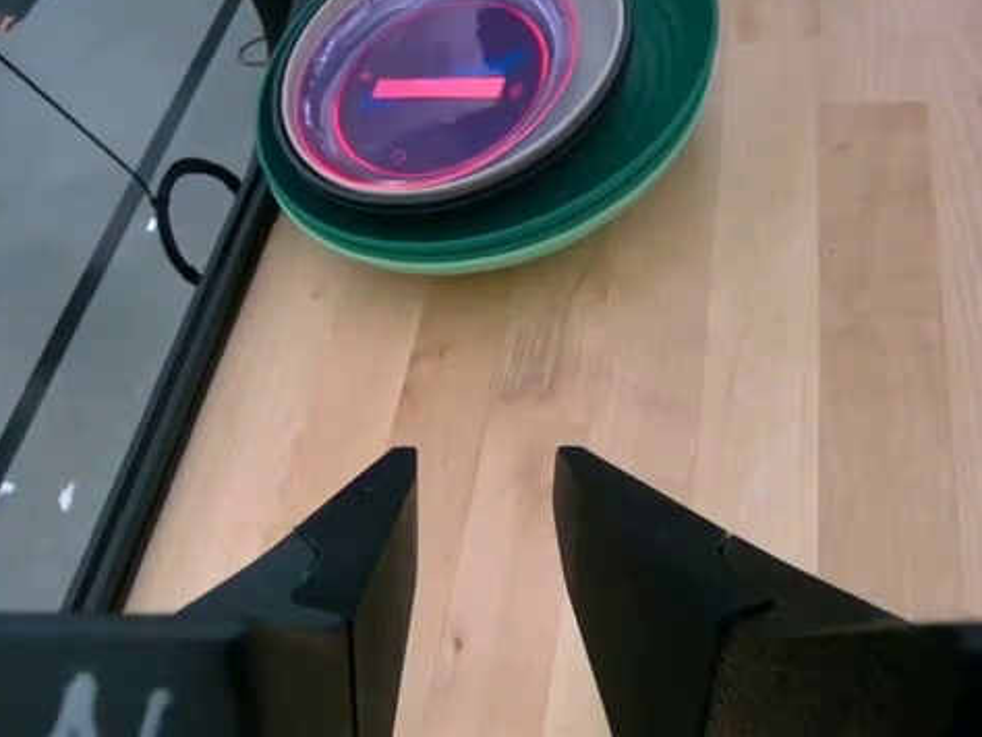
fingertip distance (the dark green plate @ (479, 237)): 227 mm
